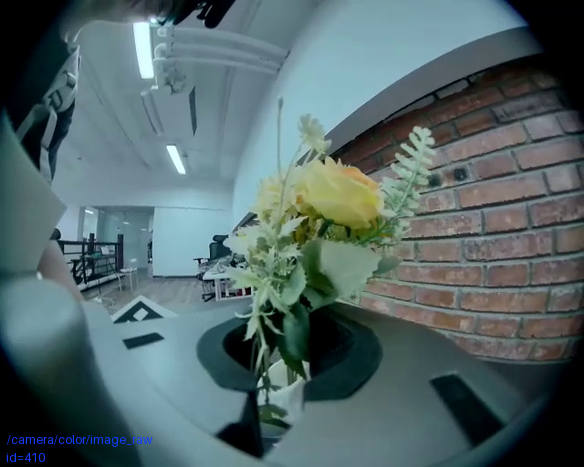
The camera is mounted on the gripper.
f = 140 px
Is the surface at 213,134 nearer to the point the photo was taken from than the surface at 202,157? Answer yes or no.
Yes
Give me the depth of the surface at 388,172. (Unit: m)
0.36 m
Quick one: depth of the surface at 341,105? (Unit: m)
0.34 m
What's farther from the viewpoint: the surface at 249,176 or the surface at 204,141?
The surface at 204,141
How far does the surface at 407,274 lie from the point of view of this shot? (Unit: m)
0.31 m
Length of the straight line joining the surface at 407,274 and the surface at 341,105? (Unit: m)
0.56 m
